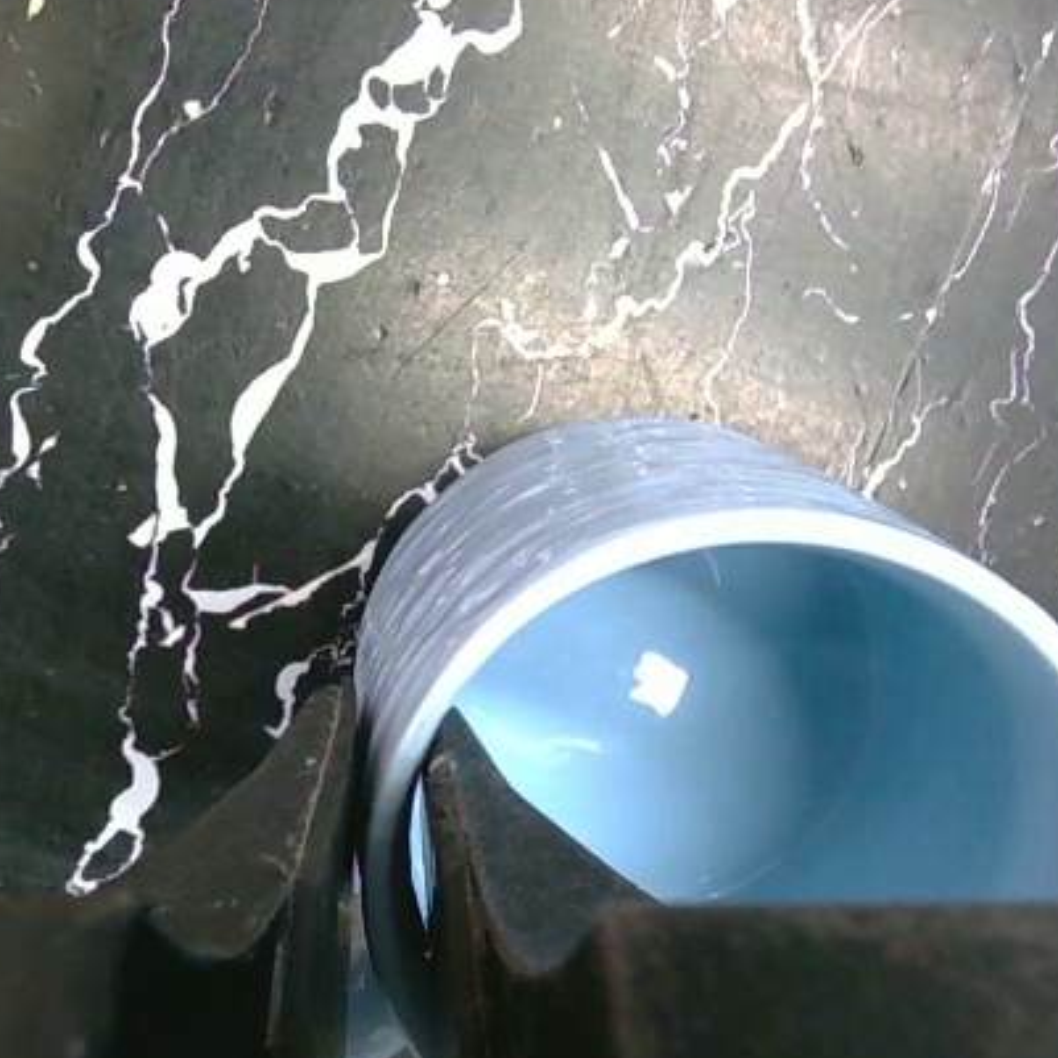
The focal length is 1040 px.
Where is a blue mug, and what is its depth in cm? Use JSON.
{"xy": [766, 695], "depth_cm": 18.6}
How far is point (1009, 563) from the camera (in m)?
0.23
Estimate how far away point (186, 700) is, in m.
0.23
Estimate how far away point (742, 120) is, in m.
0.21
